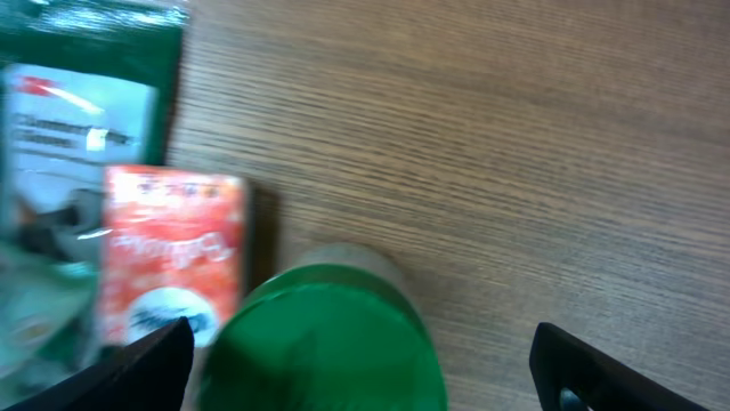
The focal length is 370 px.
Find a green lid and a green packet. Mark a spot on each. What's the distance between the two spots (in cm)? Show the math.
Green lid: at (323, 347), depth ~ 9.3 cm
Green packet: at (89, 50), depth ~ 17.0 cm
Gap across the image ~ 15.8 cm
Depth gap = 17.0 - 9.3 = 7.7 cm
Total distance = sqrt(gap across the image**2 + depth gap**2) = sqrt(15.8**2 + 7.7**2) = 17.6 cm
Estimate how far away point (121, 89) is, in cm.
16.6
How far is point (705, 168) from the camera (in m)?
0.171
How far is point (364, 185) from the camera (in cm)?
17.5
